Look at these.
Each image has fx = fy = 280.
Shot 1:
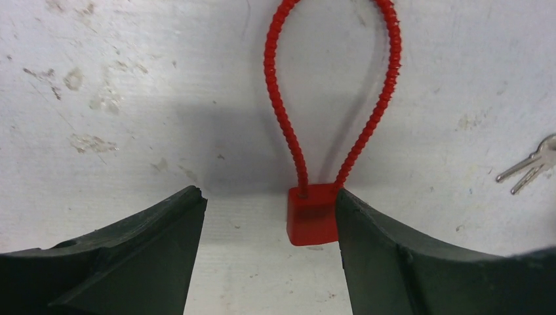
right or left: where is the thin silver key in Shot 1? right
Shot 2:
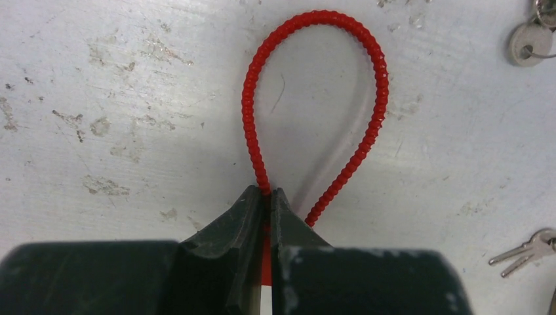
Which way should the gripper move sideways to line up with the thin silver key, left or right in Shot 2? right
